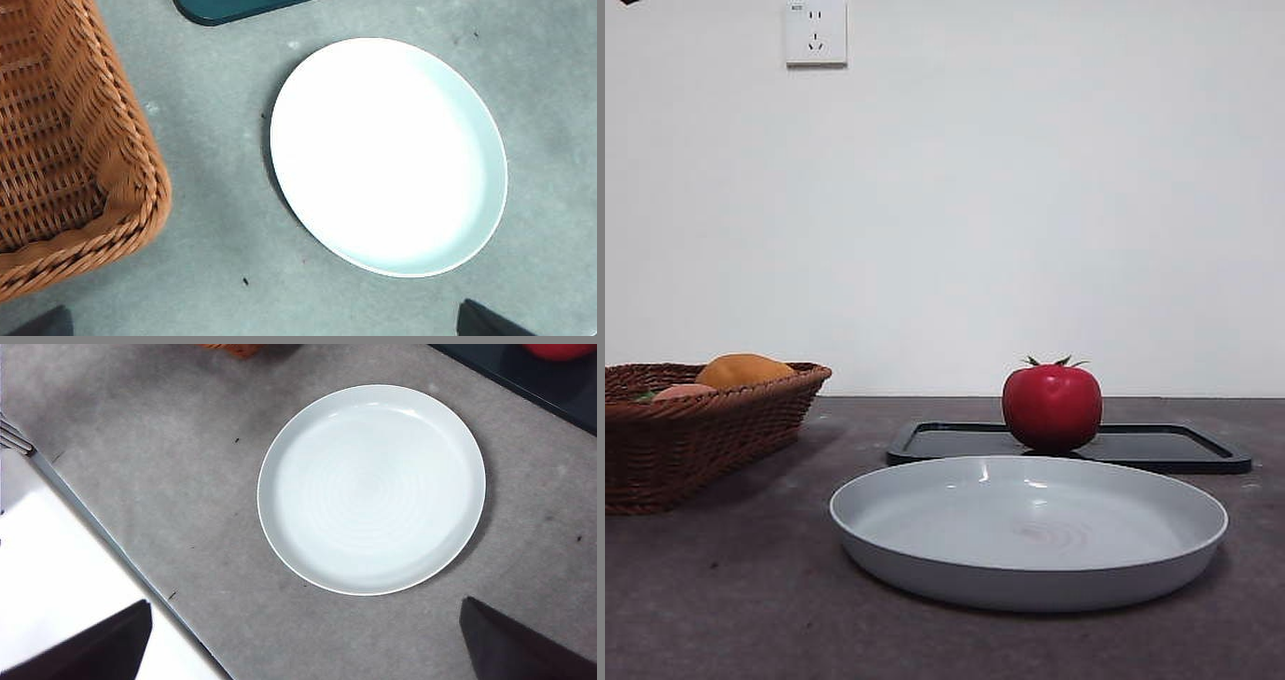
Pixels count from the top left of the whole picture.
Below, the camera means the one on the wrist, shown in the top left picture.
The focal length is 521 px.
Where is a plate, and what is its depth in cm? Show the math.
Location: (388, 157)
Opposite edges: (297, 66), (480, 249)
Size in the image = √((480 − 297)² + (249 − 66)²) = 259 px
True size ≈ 18.7 cm
Distance from the camera = focal length × true size / size in the image = 521 × 18.7 / 259 = 37.6 cm
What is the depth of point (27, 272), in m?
0.26
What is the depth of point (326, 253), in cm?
36.4
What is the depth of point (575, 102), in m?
0.47
